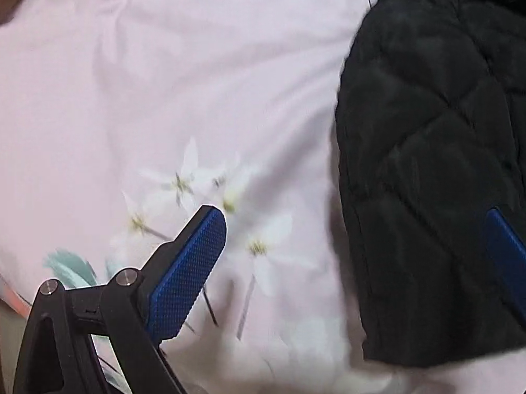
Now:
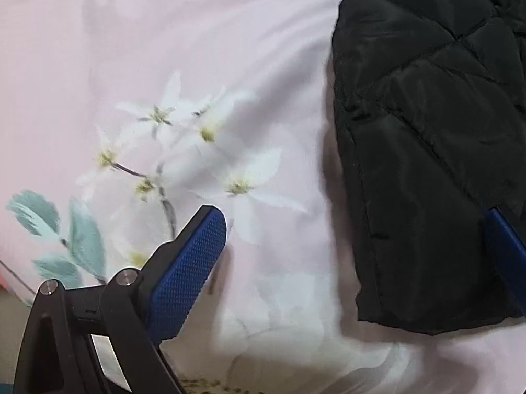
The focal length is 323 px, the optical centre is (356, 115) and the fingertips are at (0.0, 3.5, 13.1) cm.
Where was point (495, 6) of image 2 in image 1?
[488, 62]
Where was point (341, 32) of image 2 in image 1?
[343, 109]
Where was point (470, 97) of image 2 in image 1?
[460, 168]
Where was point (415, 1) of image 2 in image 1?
[412, 69]
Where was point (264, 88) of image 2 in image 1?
[275, 159]
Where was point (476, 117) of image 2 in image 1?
[464, 187]
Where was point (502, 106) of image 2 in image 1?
[490, 170]
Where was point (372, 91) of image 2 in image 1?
[372, 172]
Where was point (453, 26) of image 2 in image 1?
[447, 92]
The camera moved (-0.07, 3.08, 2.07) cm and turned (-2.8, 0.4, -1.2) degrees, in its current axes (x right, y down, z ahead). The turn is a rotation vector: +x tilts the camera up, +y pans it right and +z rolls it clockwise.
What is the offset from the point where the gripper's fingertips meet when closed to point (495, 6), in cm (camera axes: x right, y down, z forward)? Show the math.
Match in image 1: (488, 62)
Lens distortion: too large to triangulate
Depth ~ 21.7 cm
Right of the camera ~ 10.5 cm
Down from the camera ~ -8.2 cm
From the fingertips = (right, down, depth) - fingertips = (10.5, -8.2, 21.7) - (0.0, 3.5, 13.1) = (10.5, -11.7, 8.6) cm
Between the fingers? no
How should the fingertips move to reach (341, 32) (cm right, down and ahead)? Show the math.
Match in image 1: (343, 109)
Lens distortion: small
Corrected for the turn = (343, 109) rotated by (2.8, -0.4, 1.2) degrees = (341, 93)
Shift in y = 93 - 32 = 61 px
Pixels from centre = 93 - 115 = -22 px
Depth = (focal length * move down - pixels from centre * move ahead) / shift = (323 * 3.08 - (-22) * 2.07) / 61 = (994.84 - (-45.54)) / 61 = 1040.38 / 61 = 17.1 cm
Right of the camera = (x - centre x) * depth / focal length = (341 - 356) * 17.1 / 323 = -0.8 cm
Down from the camera = (y - centre y) * depth / focal length = (32 - 115) * 17.1 / 323 = -4.4 cm
From the fingertips = (right, down, depth) - fingertips = (-0.8, -4.4, 17.1) - (0.0, 3.5, 13.1) = (-0.8, -7.9, 4.0) cm
Between the fingers? no
